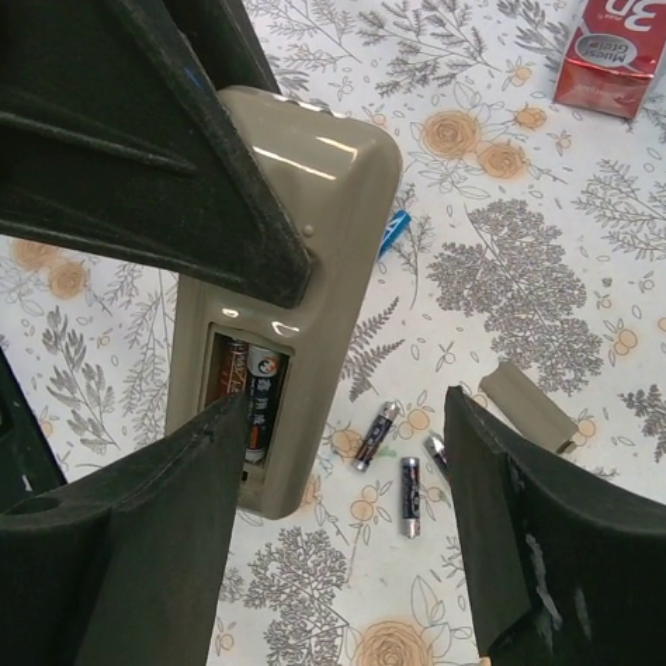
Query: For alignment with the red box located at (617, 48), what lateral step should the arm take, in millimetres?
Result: 167 mm right
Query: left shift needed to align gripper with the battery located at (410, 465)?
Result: no
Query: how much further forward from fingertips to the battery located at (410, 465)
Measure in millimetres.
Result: 61 mm
